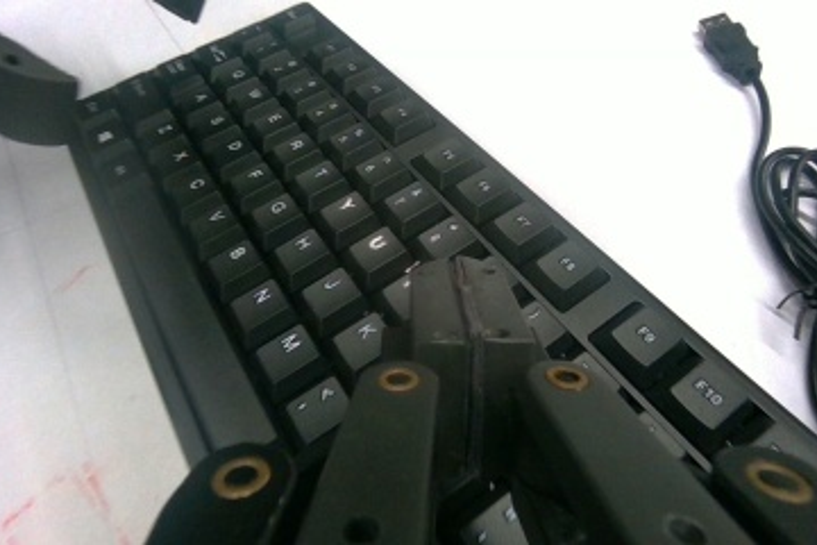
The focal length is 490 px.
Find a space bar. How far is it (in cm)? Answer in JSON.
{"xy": [232, 418], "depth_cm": 12.6}
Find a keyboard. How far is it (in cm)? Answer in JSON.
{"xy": [282, 178], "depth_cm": 17.5}
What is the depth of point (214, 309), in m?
0.145
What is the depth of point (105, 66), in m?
0.253
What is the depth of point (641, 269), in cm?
16.5
